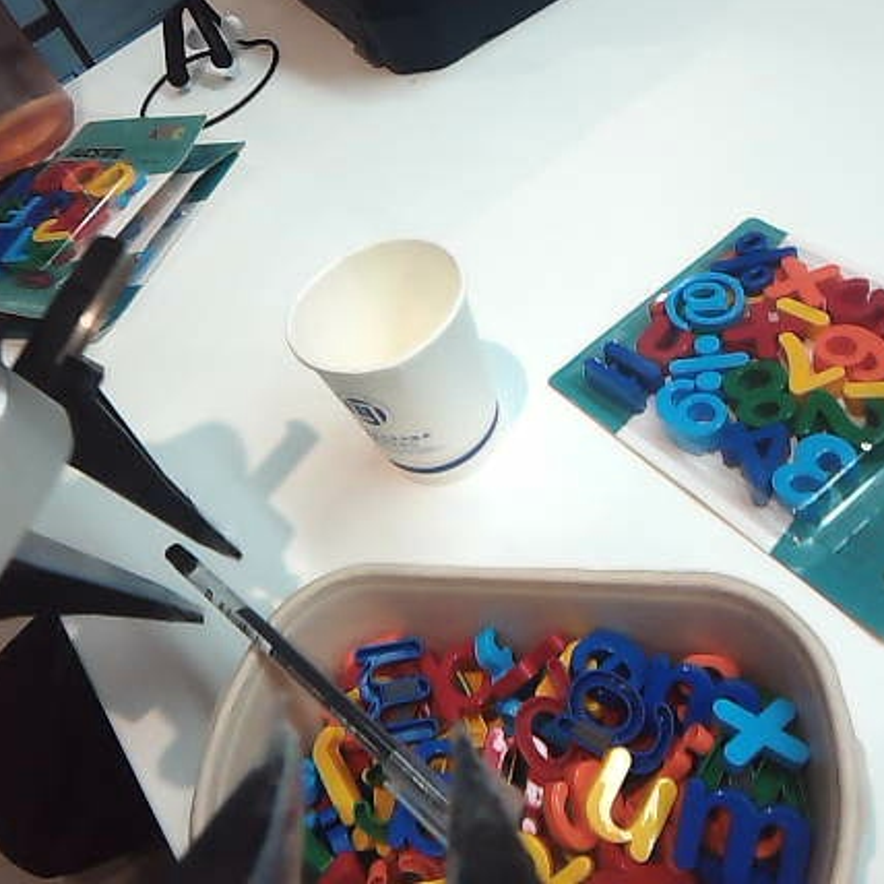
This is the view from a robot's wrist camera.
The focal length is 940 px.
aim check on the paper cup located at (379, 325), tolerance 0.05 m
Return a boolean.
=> False
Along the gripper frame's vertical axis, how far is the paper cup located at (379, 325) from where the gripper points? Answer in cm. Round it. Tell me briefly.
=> Shift 11 cm down.
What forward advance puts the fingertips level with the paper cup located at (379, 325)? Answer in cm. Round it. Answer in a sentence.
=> To be level with the paper cup located at (379, 325), the gripper must still advance 29 cm.
